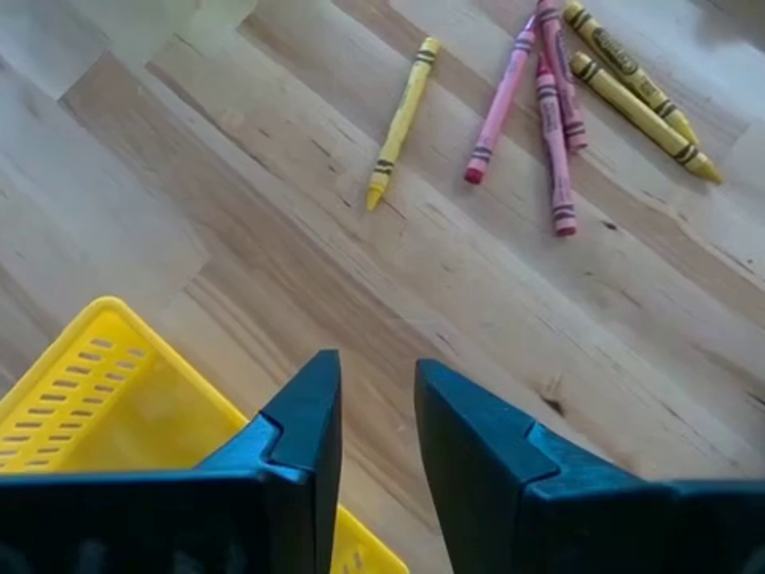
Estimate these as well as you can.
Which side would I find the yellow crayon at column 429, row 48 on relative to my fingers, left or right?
right
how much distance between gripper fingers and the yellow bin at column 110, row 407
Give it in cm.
18.0 centimetres
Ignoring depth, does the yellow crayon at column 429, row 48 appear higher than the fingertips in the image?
yes
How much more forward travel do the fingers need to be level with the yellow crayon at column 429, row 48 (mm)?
189 millimetres
